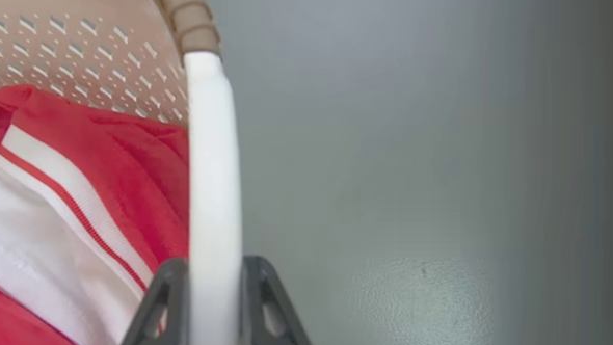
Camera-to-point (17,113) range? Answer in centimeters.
19.2

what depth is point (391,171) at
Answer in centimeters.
27.2

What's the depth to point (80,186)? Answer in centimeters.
17.8

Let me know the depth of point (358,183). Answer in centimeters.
27.0

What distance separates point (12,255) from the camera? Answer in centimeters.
16.6

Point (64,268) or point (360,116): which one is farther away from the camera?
point (360,116)

